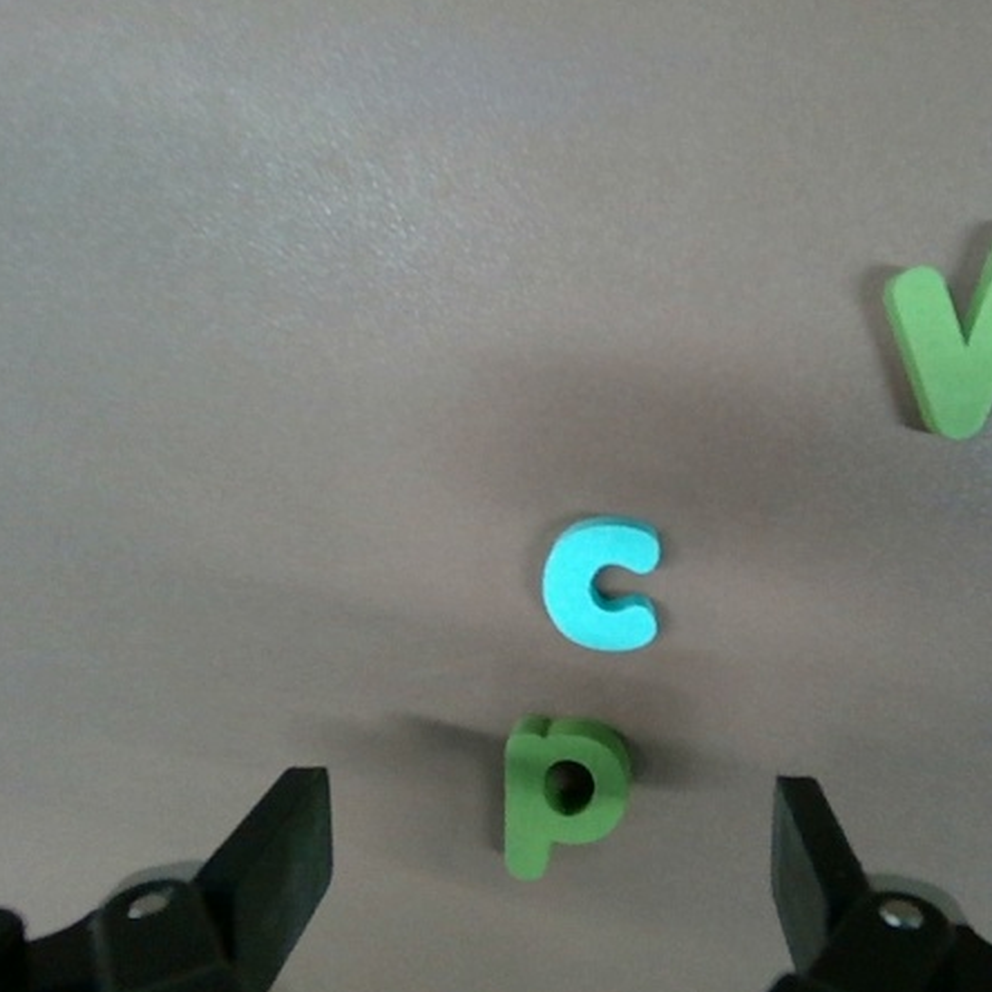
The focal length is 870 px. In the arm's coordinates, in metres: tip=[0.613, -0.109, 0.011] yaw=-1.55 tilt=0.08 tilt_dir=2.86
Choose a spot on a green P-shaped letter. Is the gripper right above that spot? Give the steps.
Green P-shaped letter: at (566, 767)
Spot straight below the gripper: (555, 799)
Error right in the image ≈ 0.002 m
Error up in the image ≈ 0.004 m
Image right, in the arm's axes = (cos(yaw), sin(yaw)) = (cos(-1.55), sin(-1.55)) = (0.021, -1.000)
Image up, in the arm's axes = (-sin(yaw), cos(yaw)) = (1.000, 0.021)
Move = error right × image right + error up × image up = 0.002 × (0.021, -1.000) + 0.004 × (1.000, 0.021) = (0.004, -0.002) m
Goal = tip + move = (0.613, -0.109) + (0.004, -0.002) = (0.617, -0.111) m
Length of the move = √(0.004² + (-0.002)²) = 0.004 m
Lined up (within 0.02 m)? 0.004 < 0.02, so yes
